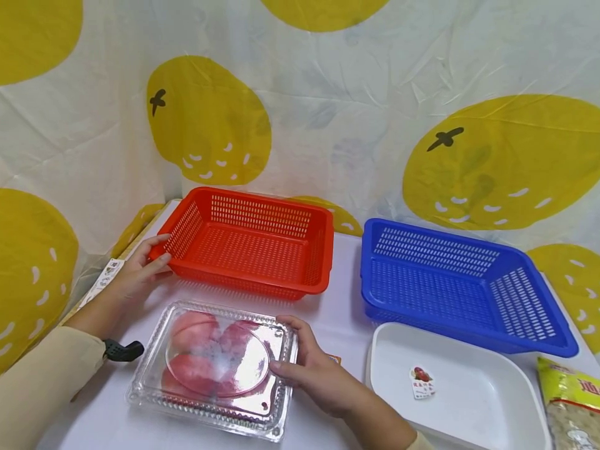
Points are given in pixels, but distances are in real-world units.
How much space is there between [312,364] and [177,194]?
0.628 m

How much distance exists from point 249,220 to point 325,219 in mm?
202

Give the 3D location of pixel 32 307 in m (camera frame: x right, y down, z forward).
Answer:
(-0.439, 0.151, 0.431)

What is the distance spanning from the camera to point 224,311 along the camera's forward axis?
1.497 ft

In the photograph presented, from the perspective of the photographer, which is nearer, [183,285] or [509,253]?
[183,285]

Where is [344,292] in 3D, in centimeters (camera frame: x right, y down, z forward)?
(9.6, 16.4, 66.0)

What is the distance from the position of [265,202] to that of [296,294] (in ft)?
0.870

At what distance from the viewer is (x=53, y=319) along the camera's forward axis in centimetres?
48.4

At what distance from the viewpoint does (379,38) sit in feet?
1.609

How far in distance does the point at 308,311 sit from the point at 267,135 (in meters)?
0.421

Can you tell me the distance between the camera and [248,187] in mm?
740

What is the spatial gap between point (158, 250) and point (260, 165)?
31.5cm

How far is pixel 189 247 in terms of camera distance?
0.667 m

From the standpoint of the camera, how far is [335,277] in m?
0.684

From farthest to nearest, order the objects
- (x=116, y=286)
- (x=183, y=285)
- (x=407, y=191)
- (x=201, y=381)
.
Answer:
(x=407, y=191)
(x=183, y=285)
(x=116, y=286)
(x=201, y=381)

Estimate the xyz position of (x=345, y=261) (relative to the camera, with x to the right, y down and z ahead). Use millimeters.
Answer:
(107, 97, 727)

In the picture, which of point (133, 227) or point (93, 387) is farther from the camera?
point (133, 227)

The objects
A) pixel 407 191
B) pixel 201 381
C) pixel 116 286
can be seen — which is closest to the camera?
pixel 201 381

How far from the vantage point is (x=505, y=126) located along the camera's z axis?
22.28 inches

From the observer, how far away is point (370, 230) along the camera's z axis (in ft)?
2.165

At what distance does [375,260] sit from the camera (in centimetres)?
73.5

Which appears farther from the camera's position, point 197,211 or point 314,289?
point 197,211

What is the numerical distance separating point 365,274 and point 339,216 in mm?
232
